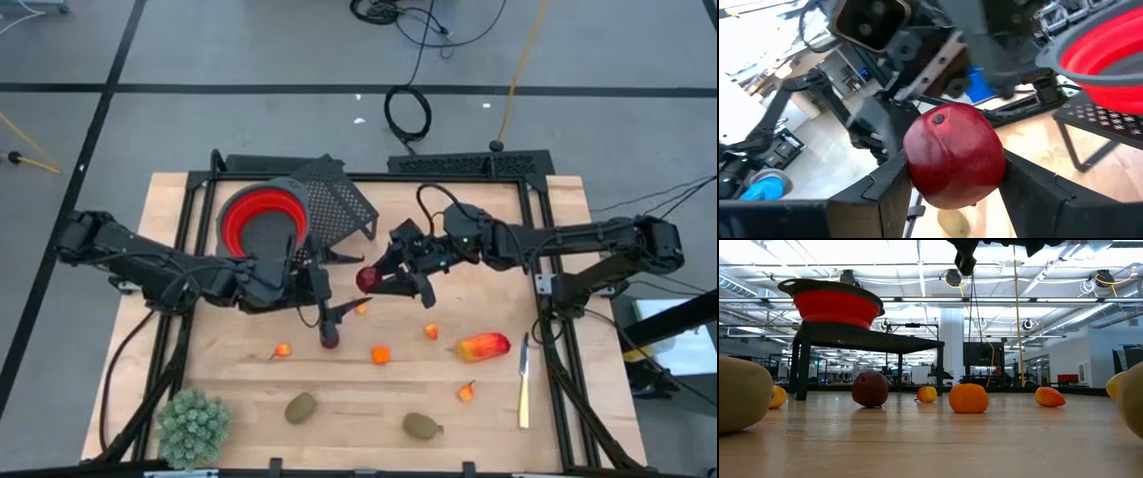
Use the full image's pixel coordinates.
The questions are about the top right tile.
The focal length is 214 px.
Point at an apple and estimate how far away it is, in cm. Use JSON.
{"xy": [954, 159], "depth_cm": 7.9}
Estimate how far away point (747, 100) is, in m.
4.445
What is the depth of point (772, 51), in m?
4.394
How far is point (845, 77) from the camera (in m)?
5.149
